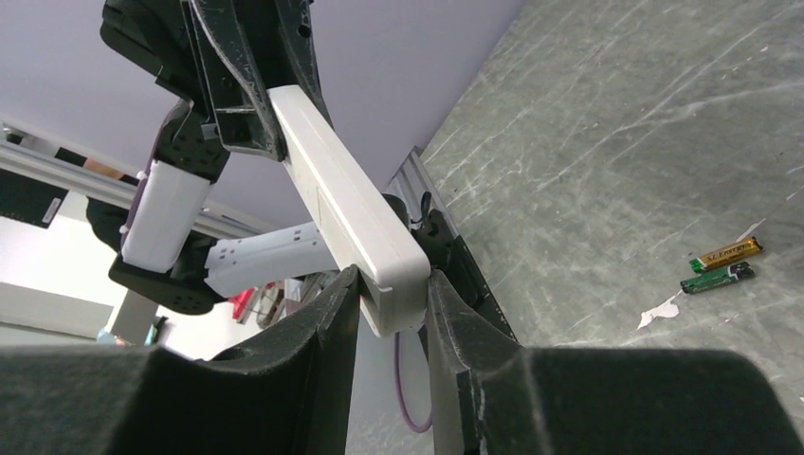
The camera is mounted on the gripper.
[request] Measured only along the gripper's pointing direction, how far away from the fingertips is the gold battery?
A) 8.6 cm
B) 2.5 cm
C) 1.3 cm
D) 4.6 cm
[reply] A) 8.6 cm
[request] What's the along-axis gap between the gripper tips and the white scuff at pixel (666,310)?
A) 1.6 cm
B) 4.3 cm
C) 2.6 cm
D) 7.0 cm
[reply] D) 7.0 cm
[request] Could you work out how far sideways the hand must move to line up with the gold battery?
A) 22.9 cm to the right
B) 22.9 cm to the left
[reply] A) 22.9 cm to the right
